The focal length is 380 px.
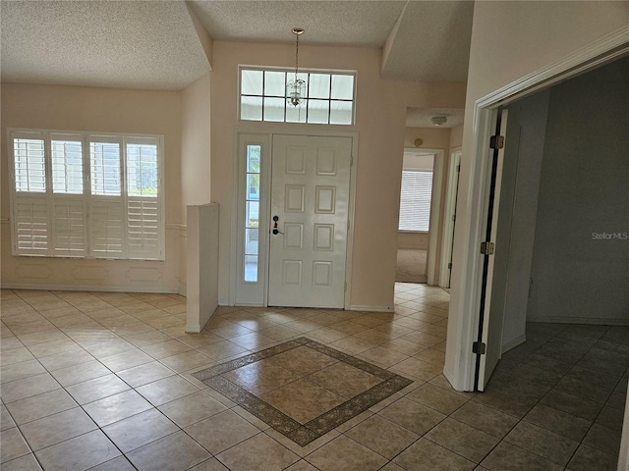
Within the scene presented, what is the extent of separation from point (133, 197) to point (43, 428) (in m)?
3.38

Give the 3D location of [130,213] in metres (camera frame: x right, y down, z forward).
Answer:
(-2.45, -0.29, 5.11)

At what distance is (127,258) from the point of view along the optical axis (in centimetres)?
519

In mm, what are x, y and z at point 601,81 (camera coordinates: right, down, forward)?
(3172, -1697, 4238)

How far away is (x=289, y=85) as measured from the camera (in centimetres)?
415

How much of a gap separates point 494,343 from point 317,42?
3.56 m

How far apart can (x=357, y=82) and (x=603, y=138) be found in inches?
113

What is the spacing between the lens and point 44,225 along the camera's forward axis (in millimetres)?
5117

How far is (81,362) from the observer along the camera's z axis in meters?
3.10

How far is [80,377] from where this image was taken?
2861 millimetres

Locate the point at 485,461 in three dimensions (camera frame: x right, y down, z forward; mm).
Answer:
(923, 1227, 2080)

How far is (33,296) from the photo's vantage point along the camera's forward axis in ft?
16.0

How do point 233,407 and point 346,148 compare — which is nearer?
point 233,407

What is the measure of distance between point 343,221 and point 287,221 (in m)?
0.67

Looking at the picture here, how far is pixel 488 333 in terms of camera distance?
2.84 m

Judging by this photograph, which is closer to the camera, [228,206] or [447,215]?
[228,206]

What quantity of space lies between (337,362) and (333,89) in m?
3.07

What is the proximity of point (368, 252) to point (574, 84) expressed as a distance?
2936 millimetres

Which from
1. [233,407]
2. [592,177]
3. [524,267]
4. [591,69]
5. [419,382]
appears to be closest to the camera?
[591,69]

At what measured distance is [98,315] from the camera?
13.9 feet

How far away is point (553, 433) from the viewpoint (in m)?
2.37

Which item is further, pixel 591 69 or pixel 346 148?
pixel 346 148

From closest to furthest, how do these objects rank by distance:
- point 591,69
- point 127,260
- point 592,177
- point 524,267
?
1. point 591,69
2. point 524,267
3. point 592,177
4. point 127,260
